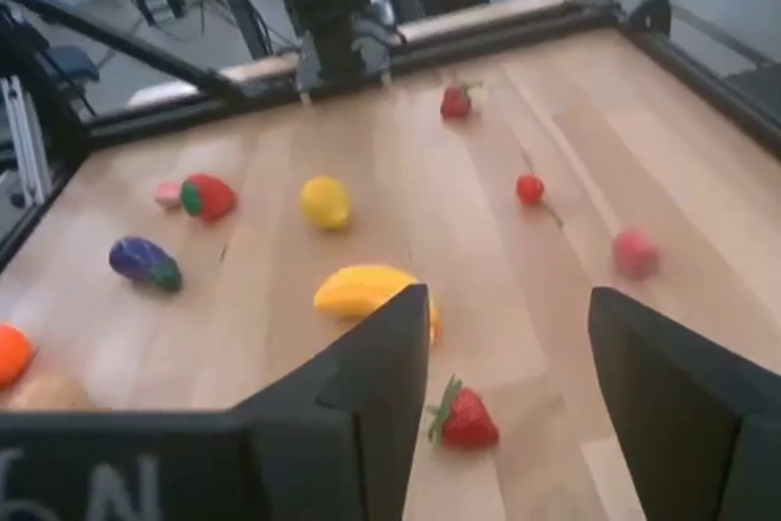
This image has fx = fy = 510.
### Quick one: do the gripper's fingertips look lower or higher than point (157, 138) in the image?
Lower

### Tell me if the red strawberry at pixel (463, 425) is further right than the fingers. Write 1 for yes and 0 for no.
0

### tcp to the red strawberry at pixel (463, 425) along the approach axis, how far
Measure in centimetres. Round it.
Approx. 12 centimetres

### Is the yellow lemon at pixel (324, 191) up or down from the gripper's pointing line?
Down

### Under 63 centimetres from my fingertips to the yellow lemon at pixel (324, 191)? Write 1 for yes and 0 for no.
1

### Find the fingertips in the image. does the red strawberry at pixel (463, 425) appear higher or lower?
Lower

